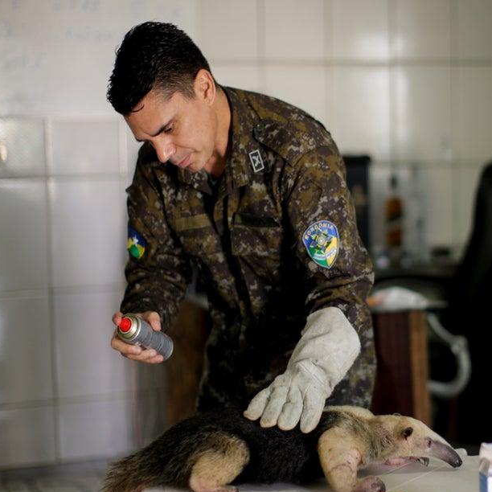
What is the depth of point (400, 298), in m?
3.223
